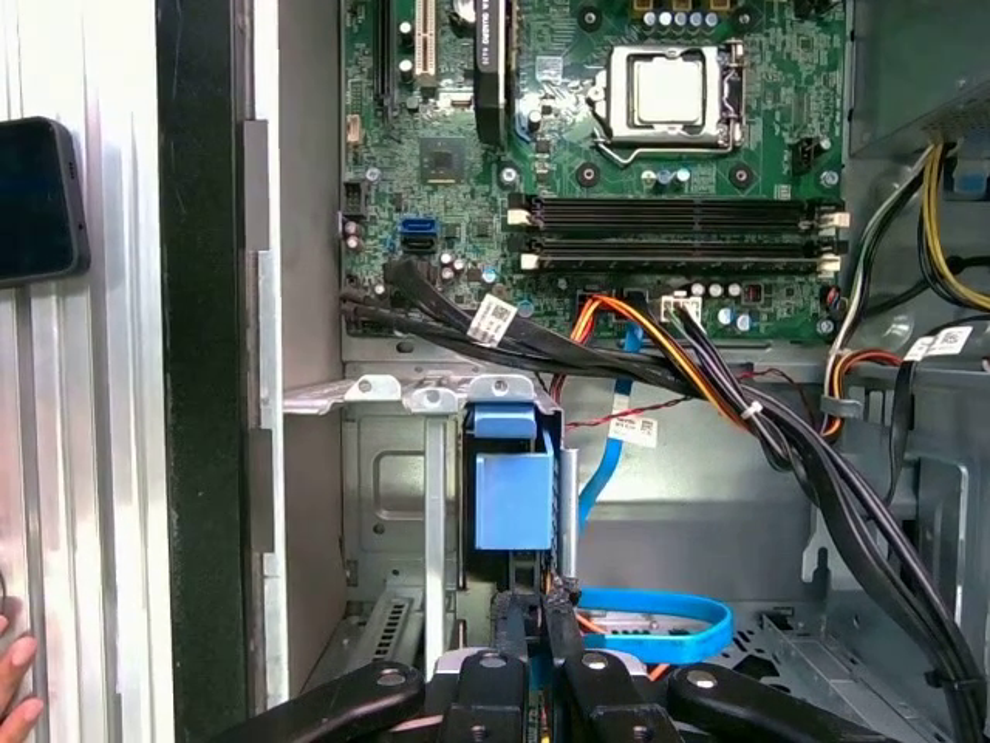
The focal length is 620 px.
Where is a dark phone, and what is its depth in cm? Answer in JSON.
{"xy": [42, 223], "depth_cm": 30.3}
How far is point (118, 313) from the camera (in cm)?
31.9
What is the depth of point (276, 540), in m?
0.156
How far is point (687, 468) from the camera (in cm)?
32.4
